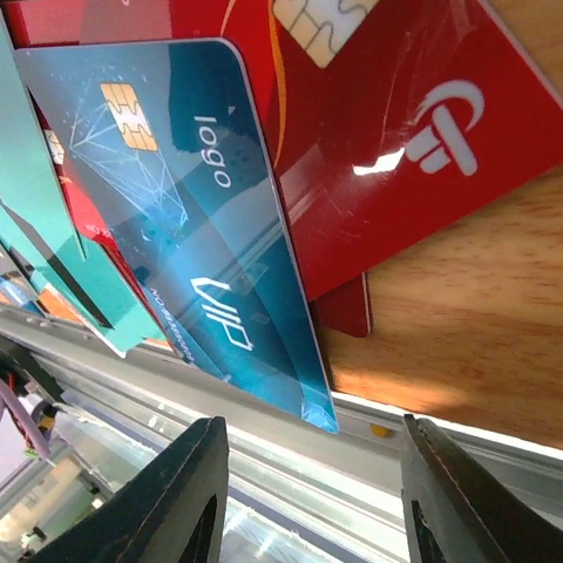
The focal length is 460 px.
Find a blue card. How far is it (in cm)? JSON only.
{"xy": [154, 120], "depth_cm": 7.2}
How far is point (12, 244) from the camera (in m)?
0.166
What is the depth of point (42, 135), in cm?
9.7
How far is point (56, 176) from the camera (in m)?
0.106
